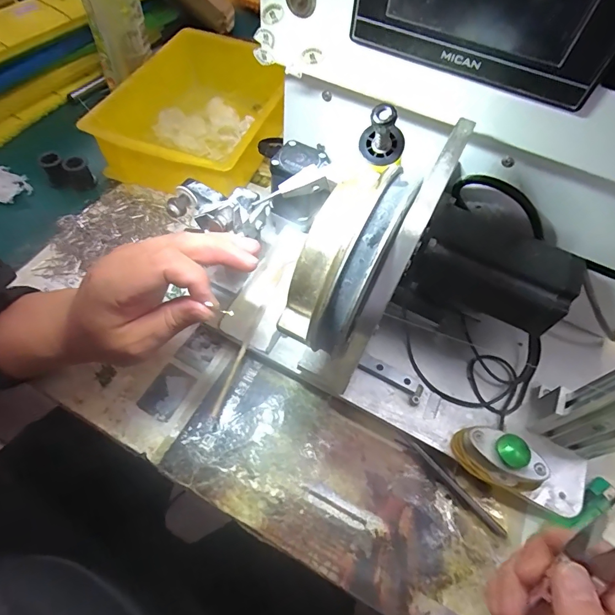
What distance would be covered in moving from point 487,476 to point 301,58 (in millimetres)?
331

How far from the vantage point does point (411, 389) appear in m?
0.344

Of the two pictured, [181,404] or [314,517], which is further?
[181,404]

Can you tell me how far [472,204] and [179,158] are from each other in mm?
276

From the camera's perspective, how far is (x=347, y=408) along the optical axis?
13.88 inches

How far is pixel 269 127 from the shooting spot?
0.455 metres

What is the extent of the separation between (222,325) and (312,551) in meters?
0.187

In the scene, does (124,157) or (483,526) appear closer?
(483,526)

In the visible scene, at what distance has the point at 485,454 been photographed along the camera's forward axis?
30.3 centimetres

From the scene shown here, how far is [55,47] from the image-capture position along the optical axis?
0.482 metres

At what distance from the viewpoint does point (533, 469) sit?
11.73 inches

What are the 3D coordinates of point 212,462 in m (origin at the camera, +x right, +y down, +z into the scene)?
(-0.076, 0.123, 0.324)

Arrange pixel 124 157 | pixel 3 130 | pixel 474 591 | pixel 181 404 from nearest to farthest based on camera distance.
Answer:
pixel 474 591 < pixel 181 404 < pixel 124 157 < pixel 3 130

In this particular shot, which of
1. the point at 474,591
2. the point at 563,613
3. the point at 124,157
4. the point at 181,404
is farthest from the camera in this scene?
the point at 124,157

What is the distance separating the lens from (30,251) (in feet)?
1.329

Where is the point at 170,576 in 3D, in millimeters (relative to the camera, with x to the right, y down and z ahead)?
(-151, 296, 450)

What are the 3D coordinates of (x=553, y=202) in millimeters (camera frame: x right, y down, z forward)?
(185, -80, 308)

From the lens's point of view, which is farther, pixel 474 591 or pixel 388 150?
pixel 474 591

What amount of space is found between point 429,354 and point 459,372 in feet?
0.096

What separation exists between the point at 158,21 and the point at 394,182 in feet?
1.957

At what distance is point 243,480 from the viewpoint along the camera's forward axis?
0.318 meters

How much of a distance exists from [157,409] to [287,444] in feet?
0.374

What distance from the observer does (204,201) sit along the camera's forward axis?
293mm
